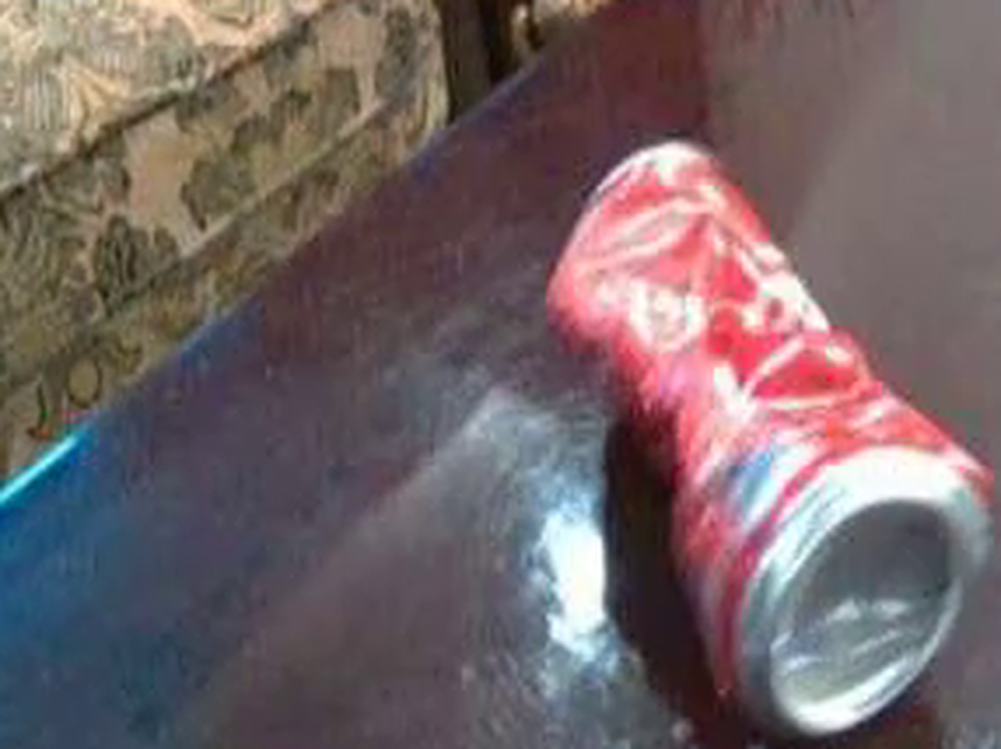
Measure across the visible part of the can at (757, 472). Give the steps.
Actual span ≈ 12.6 cm
Endpoints: (565, 252), (927, 666)
Apparent span = sqrt((927 - 565)^2 + (666 - 252)^2) = 550 px
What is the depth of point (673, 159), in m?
0.310
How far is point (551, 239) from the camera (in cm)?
40.3
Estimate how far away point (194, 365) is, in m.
0.380
